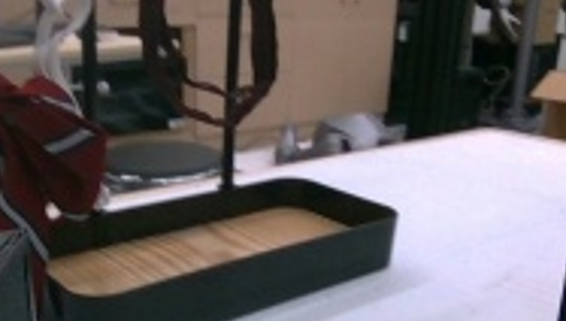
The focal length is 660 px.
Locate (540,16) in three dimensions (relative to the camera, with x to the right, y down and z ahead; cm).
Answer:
(137.2, -75.9, 375.8)

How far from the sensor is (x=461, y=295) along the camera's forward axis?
1.138 feet

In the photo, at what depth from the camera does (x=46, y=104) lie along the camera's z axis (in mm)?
261

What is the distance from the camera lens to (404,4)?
3790 millimetres

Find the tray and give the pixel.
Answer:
(225, 261)

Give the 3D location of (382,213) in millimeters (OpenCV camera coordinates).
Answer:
(57, 32, 388)

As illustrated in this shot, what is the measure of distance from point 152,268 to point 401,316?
130mm

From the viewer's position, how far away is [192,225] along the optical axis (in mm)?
398

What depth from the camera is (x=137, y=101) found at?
3.042 metres

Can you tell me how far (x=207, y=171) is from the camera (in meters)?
1.401

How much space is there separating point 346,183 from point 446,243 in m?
0.135

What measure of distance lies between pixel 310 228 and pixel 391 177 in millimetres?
171

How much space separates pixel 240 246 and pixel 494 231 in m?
0.176

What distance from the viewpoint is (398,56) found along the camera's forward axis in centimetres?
383.1

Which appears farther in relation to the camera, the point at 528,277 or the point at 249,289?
the point at 528,277

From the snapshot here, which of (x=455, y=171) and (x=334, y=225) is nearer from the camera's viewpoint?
(x=334, y=225)

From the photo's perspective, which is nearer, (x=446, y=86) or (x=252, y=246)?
(x=252, y=246)

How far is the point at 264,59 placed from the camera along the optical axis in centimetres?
38.6
